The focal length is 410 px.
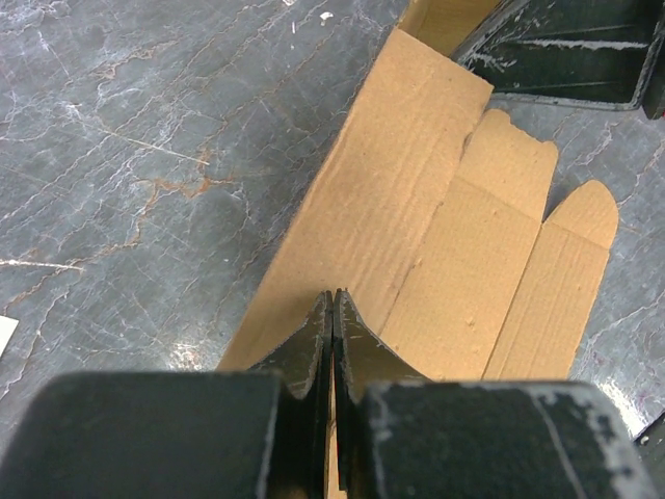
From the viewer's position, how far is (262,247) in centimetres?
24.0

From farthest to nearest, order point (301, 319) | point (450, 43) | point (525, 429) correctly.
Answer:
point (450, 43) > point (301, 319) > point (525, 429)

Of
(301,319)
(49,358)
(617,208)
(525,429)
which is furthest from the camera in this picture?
(617,208)

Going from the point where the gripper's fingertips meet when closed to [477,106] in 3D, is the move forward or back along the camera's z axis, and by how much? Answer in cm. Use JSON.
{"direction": "forward", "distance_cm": 2.1}

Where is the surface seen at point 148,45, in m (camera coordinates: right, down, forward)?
(-0.112, -0.120, 0.237)

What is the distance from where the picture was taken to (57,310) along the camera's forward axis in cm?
21.7

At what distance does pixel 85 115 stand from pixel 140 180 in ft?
0.154

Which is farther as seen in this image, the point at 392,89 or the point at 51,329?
the point at 51,329

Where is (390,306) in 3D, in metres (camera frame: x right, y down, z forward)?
(0.020, 0.021, 0.157)

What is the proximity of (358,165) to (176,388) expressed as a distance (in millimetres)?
136

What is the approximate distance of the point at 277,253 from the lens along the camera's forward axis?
0.152 m

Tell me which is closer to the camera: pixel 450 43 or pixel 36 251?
pixel 36 251

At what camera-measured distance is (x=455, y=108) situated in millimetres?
169

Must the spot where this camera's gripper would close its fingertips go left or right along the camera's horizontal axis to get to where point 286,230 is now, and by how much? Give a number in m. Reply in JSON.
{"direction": "left", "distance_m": 0.029}

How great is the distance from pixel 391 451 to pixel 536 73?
0.179 m

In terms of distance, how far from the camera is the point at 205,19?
0.801ft

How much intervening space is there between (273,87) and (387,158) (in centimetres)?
12.2

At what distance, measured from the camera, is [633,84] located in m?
0.151

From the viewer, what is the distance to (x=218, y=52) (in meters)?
0.244

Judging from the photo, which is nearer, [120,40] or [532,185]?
[120,40]

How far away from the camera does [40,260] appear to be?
21.7 centimetres

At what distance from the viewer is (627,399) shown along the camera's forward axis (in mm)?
277

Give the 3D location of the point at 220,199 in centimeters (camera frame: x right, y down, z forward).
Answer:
(-6.9, -3.0, 23.7)

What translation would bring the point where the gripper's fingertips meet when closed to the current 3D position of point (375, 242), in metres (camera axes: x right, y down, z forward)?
(0.017, -0.022, 0.009)

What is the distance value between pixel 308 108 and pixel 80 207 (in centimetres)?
14.2

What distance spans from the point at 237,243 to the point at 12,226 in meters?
0.118

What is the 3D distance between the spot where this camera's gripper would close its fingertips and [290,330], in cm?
1.8
